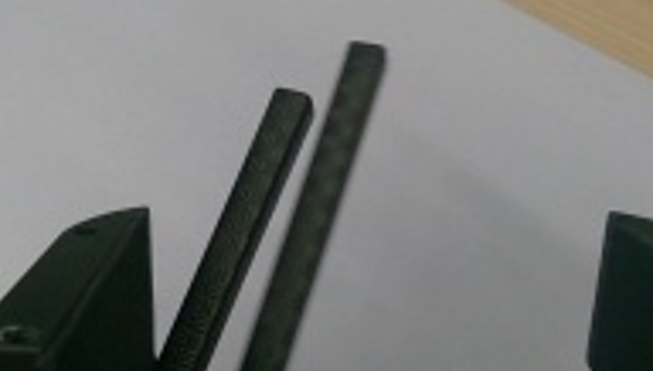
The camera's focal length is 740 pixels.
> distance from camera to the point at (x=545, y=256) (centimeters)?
around 18.3 cm
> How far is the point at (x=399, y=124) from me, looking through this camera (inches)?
around 8.0 in
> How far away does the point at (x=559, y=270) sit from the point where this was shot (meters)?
around 0.181 m
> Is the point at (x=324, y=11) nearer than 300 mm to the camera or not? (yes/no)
yes
